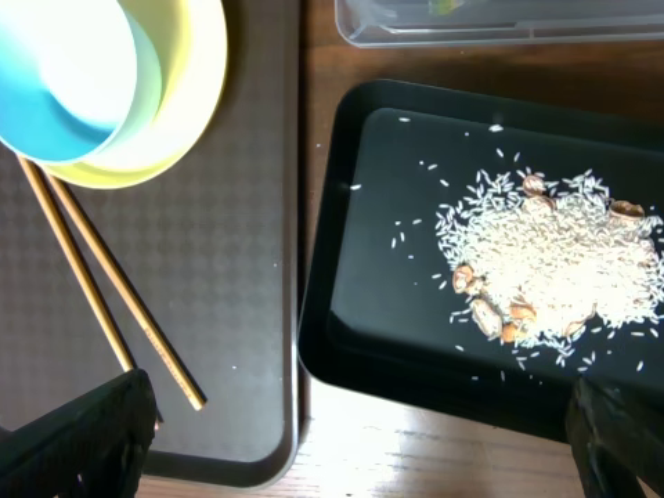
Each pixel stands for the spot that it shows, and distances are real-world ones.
Distance (the point at column 560, row 209, the point at column 512, row 292) ... 6 cm
the point at column 32, row 404 depth from viewpoint ... 39 cm
the point at column 303, row 103 range from camera ... 30 cm
the point at column 556, row 76/the point at column 65, row 318 farther from lens ... The point at column 65, row 318
